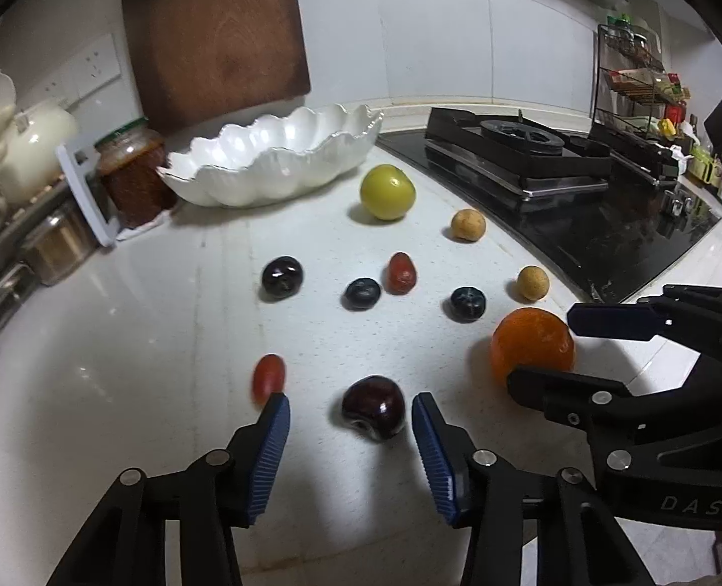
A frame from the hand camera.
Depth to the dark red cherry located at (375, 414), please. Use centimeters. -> 12.0 cm
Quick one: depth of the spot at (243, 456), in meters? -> 0.072 m
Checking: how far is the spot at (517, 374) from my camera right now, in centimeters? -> 11.3 cm
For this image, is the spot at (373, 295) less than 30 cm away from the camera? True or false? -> True
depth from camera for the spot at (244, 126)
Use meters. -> 0.444 m
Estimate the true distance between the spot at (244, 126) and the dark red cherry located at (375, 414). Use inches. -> 20.0 in
